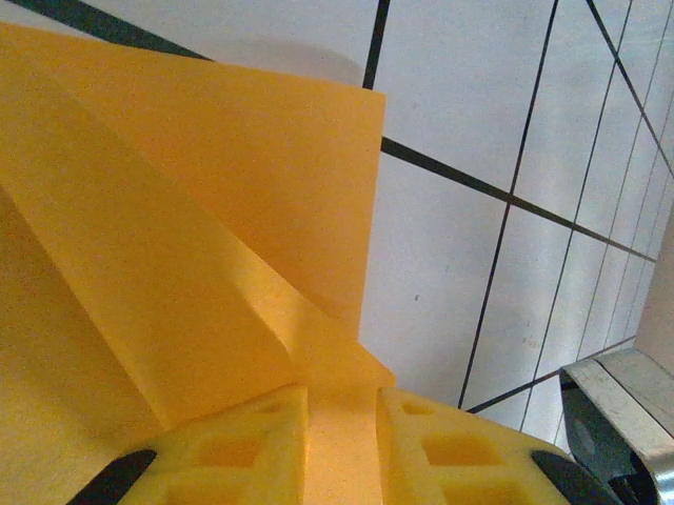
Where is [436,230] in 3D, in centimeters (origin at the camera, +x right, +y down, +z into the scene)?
(3.4, -0.8, 14.1)

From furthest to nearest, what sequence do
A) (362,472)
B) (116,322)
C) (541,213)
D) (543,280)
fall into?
(543,280), (541,213), (362,472), (116,322)

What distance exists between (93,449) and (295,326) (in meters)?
0.040

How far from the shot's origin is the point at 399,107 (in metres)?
0.115

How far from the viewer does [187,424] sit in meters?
0.073

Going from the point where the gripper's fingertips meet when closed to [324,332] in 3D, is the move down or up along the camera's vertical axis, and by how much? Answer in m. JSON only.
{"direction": "up", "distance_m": 0.017}

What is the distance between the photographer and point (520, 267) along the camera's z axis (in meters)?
0.203

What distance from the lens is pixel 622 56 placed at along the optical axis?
0.812 feet

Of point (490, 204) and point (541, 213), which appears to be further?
point (541, 213)

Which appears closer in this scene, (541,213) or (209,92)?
(209,92)

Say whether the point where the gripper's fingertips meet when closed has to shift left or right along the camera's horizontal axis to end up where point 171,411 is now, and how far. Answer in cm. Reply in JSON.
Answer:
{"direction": "left", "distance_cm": 3.0}

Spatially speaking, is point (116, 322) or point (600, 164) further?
point (600, 164)

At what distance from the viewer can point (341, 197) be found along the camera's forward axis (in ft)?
0.344

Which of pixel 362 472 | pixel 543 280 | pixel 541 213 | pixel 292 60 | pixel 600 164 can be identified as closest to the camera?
pixel 292 60

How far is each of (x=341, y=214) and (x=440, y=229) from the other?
0.051 m

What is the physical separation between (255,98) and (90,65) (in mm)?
29

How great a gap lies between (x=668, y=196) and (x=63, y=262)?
0.614 metres

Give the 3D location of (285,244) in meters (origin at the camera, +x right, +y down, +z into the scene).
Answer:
(-0.011, -0.002, 0.095)

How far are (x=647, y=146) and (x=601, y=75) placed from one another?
170mm

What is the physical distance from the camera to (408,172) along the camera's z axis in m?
0.124

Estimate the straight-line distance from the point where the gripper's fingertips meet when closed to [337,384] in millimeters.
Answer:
5

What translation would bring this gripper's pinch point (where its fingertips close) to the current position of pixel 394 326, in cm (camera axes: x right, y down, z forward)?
(1.8, -1.1, 4.2)

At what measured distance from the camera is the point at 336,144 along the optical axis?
0.100 meters

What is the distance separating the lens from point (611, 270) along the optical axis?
1.163 ft

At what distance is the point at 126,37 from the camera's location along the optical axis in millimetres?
65

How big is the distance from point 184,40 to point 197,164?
0.069 ft

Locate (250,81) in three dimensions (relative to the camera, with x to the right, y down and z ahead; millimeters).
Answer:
(-17, -34, 81)
